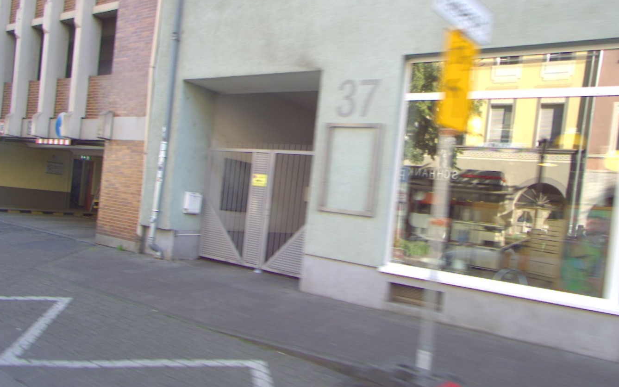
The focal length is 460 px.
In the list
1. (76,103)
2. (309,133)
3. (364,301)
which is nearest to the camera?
(364,301)

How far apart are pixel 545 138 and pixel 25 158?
57.1 feet

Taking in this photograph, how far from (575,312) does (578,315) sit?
5 cm

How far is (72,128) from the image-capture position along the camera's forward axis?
34.2 ft

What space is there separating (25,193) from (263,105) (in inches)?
465

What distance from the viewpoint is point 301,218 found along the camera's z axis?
1201 cm

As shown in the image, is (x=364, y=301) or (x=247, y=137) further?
(x=247, y=137)

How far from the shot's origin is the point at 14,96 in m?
11.8

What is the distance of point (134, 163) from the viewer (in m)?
9.27

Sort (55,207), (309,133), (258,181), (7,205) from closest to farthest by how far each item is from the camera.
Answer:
(258,181)
(309,133)
(7,205)
(55,207)

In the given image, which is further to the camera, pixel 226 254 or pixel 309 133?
pixel 309 133

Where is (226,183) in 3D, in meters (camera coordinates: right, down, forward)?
(-1.73, -0.19, 9.64)

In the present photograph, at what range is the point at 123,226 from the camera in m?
9.32

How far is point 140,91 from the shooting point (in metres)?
9.33

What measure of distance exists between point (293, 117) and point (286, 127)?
37 cm

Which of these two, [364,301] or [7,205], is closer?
[364,301]

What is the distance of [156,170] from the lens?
8676 millimetres

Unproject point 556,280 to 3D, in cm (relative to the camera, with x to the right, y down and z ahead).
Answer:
(358, 121, 646)

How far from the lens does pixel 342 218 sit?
6.43m

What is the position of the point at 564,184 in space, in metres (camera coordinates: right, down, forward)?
(6.72, -0.23, 11.85)

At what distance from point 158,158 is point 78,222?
6.89m

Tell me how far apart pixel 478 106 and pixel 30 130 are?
1178 cm

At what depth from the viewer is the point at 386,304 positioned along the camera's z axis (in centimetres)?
596
